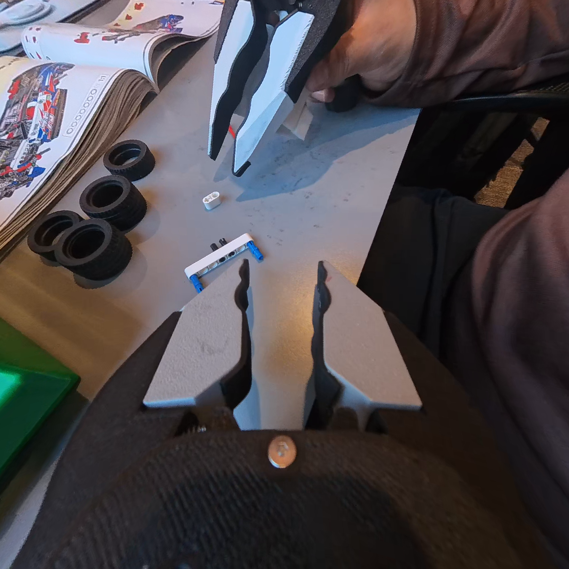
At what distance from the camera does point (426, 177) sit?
0.852m

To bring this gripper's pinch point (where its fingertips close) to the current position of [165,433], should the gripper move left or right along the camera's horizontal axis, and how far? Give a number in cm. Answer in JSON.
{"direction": "left", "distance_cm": 2.8}

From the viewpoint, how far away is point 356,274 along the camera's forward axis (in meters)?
0.168

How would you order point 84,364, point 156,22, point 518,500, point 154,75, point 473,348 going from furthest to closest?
point 156,22 > point 154,75 > point 473,348 > point 84,364 > point 518,500

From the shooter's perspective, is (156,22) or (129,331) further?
(156,22)

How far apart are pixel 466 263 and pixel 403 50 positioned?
0.656 feet

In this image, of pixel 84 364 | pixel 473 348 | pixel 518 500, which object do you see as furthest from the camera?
pixel 473 348

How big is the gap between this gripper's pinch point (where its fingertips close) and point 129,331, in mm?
117

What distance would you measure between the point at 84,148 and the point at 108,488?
30.1 centimetres

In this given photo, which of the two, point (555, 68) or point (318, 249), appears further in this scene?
point (555, 68)

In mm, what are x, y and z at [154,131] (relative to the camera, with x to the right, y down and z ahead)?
(-141, -166, 258)

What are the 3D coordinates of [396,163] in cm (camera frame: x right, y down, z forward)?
(9.8, -10.7, 21.0)

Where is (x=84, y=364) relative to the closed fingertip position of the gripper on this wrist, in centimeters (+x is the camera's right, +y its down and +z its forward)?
(-13.2, 6.8, 0.5)

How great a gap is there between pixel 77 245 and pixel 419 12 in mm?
316

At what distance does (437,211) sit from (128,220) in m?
0.324

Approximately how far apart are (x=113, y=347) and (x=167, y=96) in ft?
0.974

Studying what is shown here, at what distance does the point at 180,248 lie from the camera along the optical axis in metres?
0.190

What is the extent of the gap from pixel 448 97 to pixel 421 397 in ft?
0.989

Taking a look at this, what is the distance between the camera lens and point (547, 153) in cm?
29.6

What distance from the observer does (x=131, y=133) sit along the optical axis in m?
0.260

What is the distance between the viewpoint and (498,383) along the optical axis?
0.524 feet

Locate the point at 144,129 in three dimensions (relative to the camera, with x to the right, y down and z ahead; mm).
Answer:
(-154, -169, 261)

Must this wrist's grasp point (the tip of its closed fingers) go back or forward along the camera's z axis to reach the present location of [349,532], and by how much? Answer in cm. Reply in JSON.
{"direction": "back", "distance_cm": 11.2}

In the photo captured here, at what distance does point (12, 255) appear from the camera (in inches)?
7.90

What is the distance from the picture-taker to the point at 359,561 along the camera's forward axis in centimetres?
3.7

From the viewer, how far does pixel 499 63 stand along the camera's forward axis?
21.0 centimetres
